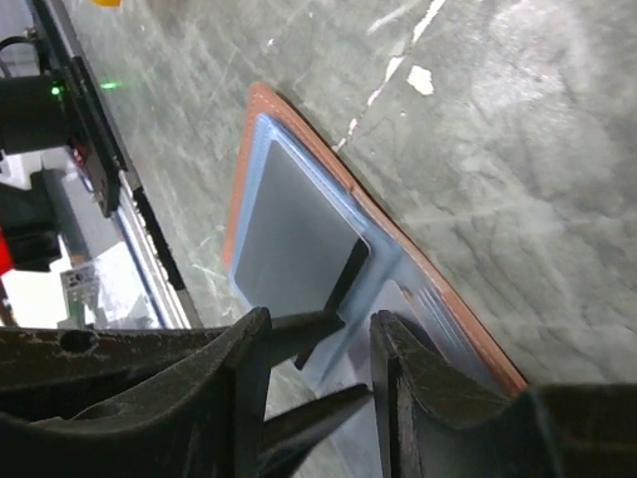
Q1. How much distance separates the camera from the surface at column 612, row 28, in mm?
A1. Its depth is about 86 millimeters.

Q2. Distance, the surface at column 324, row 476 to the surface at column 220, row 93, in mm?
A2. 189 millimeters

Q3. Estimate the distance from the camera to the surface at column 19, row 44. [mm]
A3. It's about 489 millimeters away.

Q4. Which is farther away in this picture, the surface at column 220, row 93 or the surface at column 285, row 338?
A4. The surface at column 220, row 93 is further.

Q5. Depth reading at the surface at column 206, row 158, in mm?
A5. Its depth is about 253 millimeters.

Q6. Estimate how far the surface at column 206, row 158 lies from the surface at column 30, row 207 in the physical scene. [mm]
A6. Close to 677 millimeters.

Q7. Find the depth of the surface at column 324, row 476. [mm]
A7. I'd say 241 millimeters.

Q8. How far does the surface at column 30, row 207 lie from the point of view of this shot, in mm?
A8. I'd say 800 millimeters.

